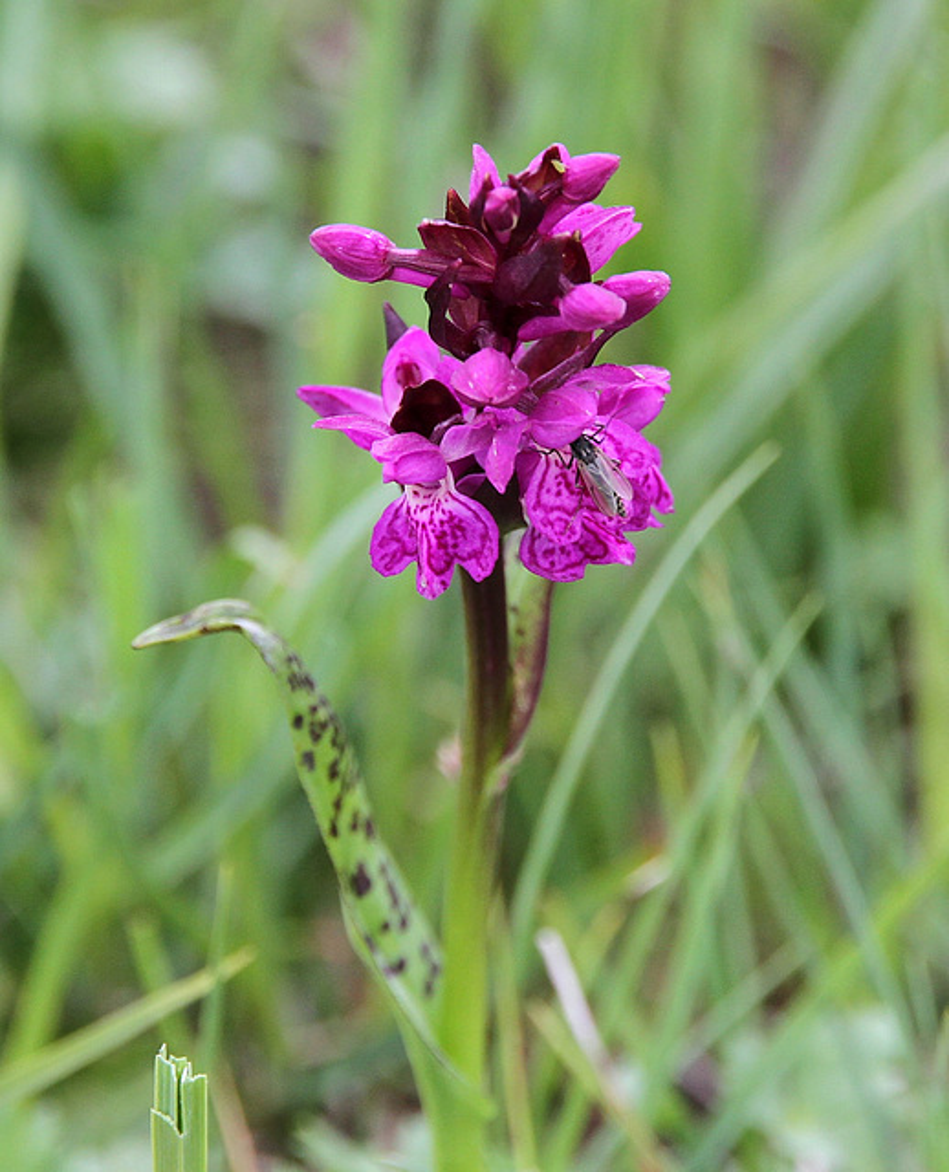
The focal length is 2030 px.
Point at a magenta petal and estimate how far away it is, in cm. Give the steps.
Pixel: (574, 552)
Endpoints: (521, 557), (632, 546)
Apparent span = sqrt((632 - 521)^2 + (557 - 546)^2) = 112 px
Physical span: about 1.1 cm
Distance = focal length * physical span / apparent span = 2030 * 1.1 / 112 = 19.9 cm
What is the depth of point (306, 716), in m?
0.197
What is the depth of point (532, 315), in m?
0.191
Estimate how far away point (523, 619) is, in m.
0.213
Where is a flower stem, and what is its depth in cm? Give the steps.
Pixel: (471, 867)
Endpoints: (455, 1169), (499, 559)
Apparent span = sqrt((499 - 455)^2 + (1169 - 559)^2) = 612 px
Physical span: about 6.4 cm
Distance = focal length * physical span / apparent span = 2030 * 6.4 / 612 = 21.2 cm
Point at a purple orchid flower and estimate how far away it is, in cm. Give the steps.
Pixel: (508, 378)
Endpoints: (482, 579), (519, 173)
Apparent span = sqrt((519 - 482)^2 + (579 - 173)^2) = 408 px
Physical span: about 3.8 cm
Distance = focal length * physical span / apparent span = 2030 * 3.8 / 408 = 18.9 cm
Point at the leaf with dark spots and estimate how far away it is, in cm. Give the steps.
Pixel: (339, 819)
Endpoints: (226, 599), (449, 1064)
Apparent span = sqrt((449 - 226)^2 + (1064 - 599)^2) = 516 px
Physical span: about 5.2 cm
Distance = focal length * physical span / apparent span = 2030 * 5.2 / 516 = 20.5 cm
